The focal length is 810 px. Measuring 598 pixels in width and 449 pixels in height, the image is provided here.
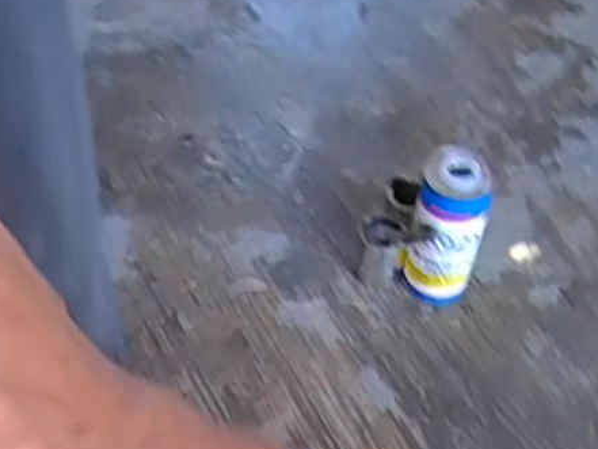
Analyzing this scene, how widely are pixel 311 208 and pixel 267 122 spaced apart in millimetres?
189

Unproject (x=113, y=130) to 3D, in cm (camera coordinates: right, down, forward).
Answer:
(-27.7, -13.9, 121.5)

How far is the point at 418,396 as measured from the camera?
954mm

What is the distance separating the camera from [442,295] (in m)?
1.03

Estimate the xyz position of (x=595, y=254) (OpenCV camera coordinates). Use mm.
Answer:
(403, 40, 1100)

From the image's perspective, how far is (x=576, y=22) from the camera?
4.739ft

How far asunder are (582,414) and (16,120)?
2.461 ft

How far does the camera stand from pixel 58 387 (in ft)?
0.74

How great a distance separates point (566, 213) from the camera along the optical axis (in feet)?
3.76

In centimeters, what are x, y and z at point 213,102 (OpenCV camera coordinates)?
(-13.6, -19.4, 129.2)

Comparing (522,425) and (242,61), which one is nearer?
(522,425)

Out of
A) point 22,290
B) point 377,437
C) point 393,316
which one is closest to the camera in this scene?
point 22,290

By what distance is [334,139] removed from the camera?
1.24 meters

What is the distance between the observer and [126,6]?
1.43 m

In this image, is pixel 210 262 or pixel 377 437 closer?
pixel 377 437

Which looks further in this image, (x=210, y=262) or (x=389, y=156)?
(x=389, y=156)

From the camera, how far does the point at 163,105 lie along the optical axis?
127.3 centimetres

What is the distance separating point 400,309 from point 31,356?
2.761 feet

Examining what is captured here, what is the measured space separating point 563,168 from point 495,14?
389 millimetres

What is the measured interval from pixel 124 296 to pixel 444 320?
1.334ft

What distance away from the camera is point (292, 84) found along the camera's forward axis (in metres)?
1.32

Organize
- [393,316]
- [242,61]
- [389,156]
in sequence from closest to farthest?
[393,316], [389,156], [242,61]

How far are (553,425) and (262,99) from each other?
66.2 centimetres
